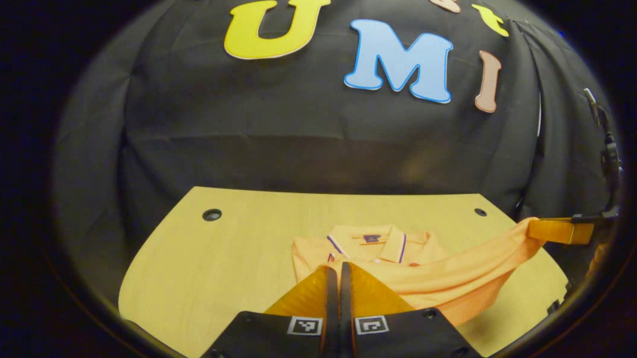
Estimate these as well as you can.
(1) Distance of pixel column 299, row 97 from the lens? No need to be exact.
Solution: 551 mm
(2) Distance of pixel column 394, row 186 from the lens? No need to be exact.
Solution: 673 mm
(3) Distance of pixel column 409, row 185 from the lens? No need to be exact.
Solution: 674 mm
